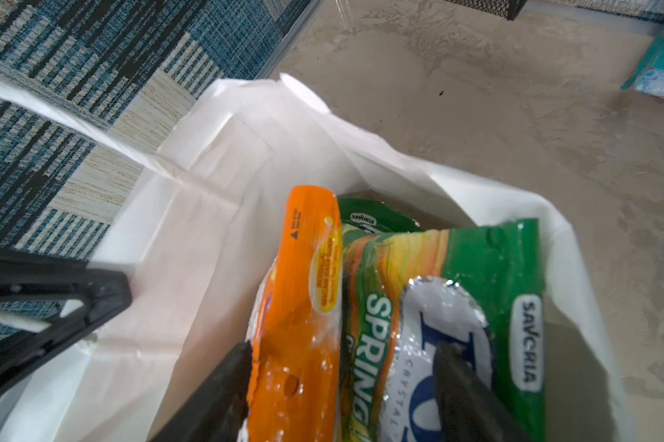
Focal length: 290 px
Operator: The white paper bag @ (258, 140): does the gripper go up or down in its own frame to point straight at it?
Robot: The gripper should go up.
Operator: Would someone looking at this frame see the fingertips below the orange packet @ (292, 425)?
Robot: No.
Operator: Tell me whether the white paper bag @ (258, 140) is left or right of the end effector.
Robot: Confirmed: left.
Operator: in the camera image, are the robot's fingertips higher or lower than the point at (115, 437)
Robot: The robot's fingertips are higher in the camera image.
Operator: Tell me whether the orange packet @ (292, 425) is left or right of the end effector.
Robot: Confirmed: left.
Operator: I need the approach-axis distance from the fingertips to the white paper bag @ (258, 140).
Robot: Around 8.6 centimetres to go.
